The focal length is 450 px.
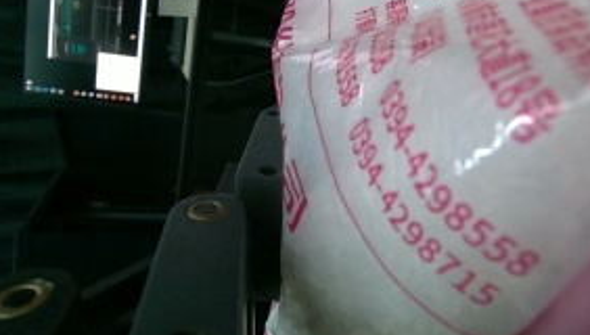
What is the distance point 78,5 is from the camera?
61.33 inches

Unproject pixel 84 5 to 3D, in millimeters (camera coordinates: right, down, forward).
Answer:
(-705, -549, 1560)

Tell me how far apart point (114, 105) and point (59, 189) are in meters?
0.391

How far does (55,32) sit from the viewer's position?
5.179ft

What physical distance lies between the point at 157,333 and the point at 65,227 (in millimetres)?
1686

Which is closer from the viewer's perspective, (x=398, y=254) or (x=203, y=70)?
(x=398, y=254)

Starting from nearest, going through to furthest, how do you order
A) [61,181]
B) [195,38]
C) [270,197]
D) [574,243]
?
1. [574,243]
2. [270,197]
3. [195,38]
4. [61,181]

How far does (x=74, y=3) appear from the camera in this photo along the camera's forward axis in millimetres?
1555

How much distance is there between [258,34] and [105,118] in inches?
25.62

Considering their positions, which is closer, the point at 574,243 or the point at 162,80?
the point at 574,243

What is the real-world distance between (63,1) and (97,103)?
0.357m

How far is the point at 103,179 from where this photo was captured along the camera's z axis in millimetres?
1835

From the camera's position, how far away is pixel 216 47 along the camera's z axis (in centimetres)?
169.7

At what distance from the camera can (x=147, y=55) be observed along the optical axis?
1.646 m

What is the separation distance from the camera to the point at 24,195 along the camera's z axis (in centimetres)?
187.2

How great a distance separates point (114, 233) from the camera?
1597 mm

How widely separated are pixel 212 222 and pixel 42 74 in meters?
1.795

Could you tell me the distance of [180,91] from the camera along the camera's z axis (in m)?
1.701

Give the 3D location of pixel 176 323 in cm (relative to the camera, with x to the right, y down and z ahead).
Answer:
(-1.5, 1.9, 6.0)

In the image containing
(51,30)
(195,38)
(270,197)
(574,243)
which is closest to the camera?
(574,243)

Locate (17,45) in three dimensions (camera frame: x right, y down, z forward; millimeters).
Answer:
(-1004, -449, 1713)

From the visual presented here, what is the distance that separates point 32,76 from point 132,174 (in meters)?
0.488

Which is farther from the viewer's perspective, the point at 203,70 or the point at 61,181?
the point at 61,181
